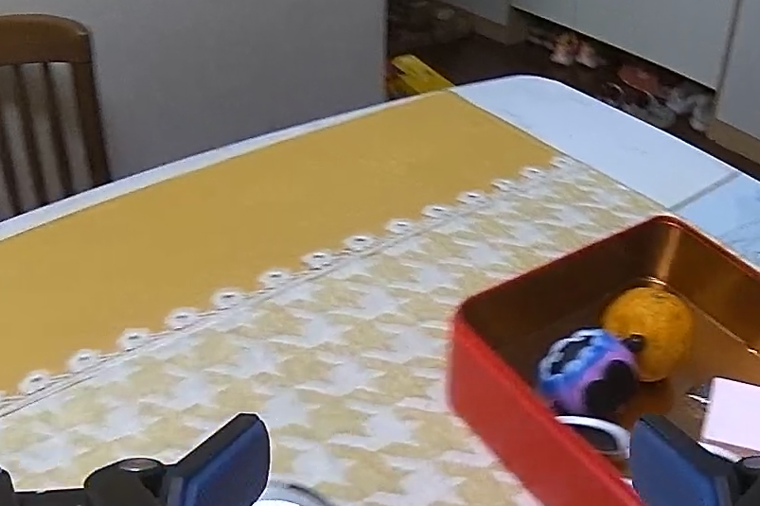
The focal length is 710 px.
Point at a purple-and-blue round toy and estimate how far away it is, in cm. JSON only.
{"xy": [587, 375], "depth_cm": 34.7}
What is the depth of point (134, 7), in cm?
110.0
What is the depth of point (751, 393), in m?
0.373
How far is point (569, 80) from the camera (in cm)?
262.5
